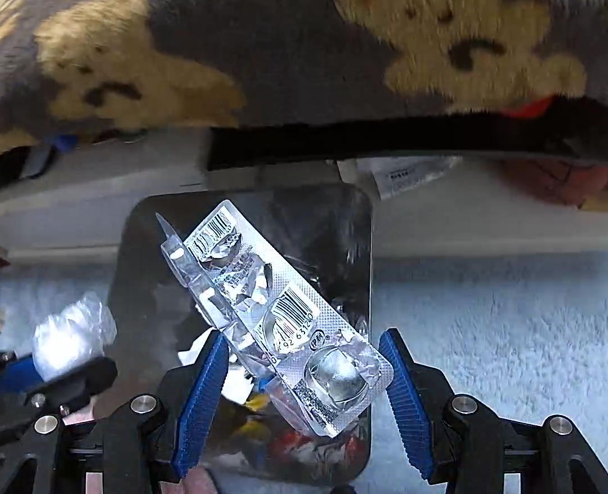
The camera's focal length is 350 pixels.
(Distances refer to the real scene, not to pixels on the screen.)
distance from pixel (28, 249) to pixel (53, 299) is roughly 0.114 meters
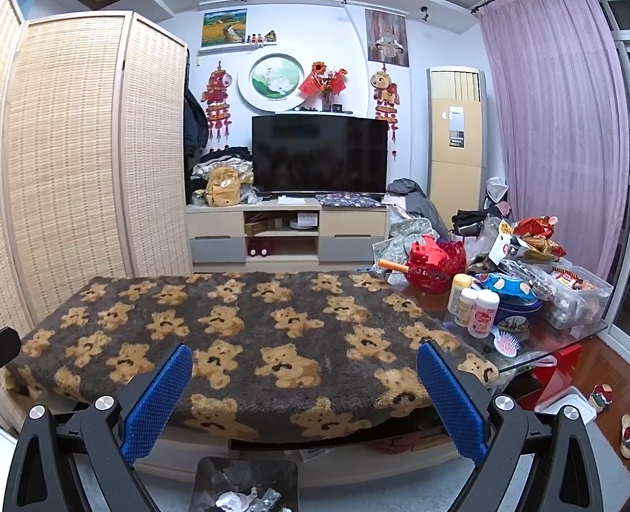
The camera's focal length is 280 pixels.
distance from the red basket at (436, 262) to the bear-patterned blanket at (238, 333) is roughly 0.570 meters
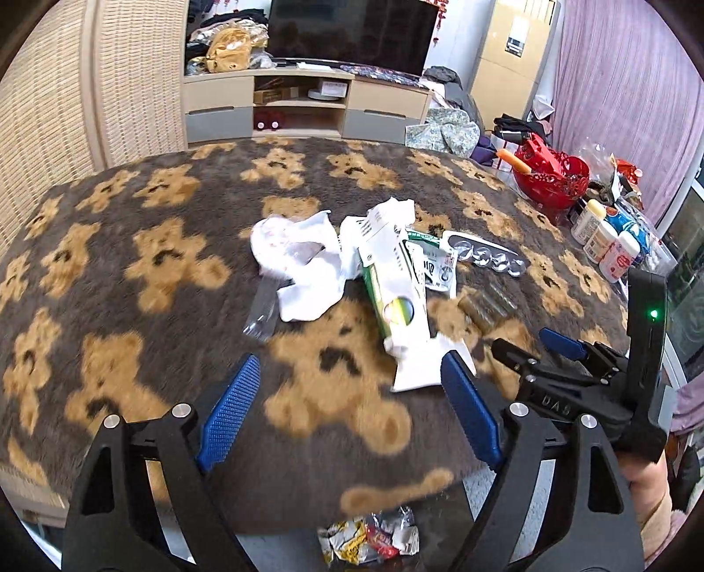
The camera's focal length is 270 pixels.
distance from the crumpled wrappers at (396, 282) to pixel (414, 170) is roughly 0.323 meters
